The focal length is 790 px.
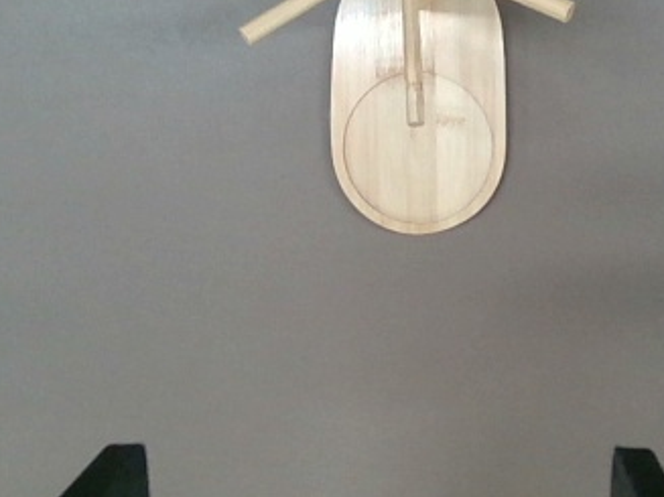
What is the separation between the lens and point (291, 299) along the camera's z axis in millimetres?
665

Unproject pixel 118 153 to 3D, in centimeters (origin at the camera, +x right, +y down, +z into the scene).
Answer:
(-17.1, -7.9, 66.1)

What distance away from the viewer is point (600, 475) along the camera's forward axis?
2.159 feet

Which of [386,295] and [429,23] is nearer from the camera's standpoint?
[429,23]

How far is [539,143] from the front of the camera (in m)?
0.608

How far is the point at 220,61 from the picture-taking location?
2.080 feet

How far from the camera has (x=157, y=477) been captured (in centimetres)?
71.7

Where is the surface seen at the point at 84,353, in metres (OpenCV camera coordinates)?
(-0.207, 0.088, 0.702)

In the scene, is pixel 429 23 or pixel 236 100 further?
pixel 236 100

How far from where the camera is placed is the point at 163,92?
64.6 centimetres

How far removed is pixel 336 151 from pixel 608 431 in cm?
32.6

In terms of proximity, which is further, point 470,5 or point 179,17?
point 179,17

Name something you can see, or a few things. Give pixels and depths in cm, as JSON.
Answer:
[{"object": "rack", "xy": [413, 88], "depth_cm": 55.7}]

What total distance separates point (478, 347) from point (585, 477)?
0.147m

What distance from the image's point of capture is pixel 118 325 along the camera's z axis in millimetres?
692

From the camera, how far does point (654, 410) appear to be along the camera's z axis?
63.9cm

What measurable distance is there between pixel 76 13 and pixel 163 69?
8.2 cm

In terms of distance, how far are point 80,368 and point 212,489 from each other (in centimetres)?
15.4
